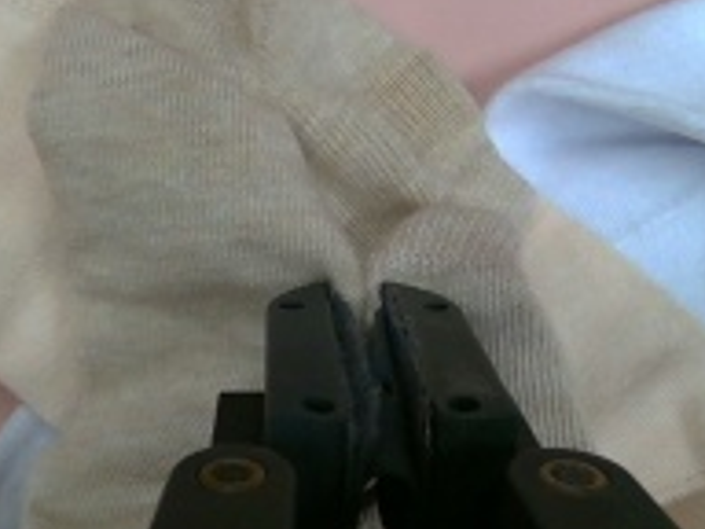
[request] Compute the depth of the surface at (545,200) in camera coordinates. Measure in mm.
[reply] 126 millimeters
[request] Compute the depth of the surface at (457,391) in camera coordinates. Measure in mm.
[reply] 83 millimeters
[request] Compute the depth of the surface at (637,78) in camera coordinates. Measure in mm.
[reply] 137 millimeters
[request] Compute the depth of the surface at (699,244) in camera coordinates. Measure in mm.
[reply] 133 millimeters
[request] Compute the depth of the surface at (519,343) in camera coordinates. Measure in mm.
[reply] 102 millimeters
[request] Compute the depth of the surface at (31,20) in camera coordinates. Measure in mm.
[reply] 130 millimeters
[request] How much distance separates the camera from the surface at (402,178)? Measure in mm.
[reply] 105 millimeters
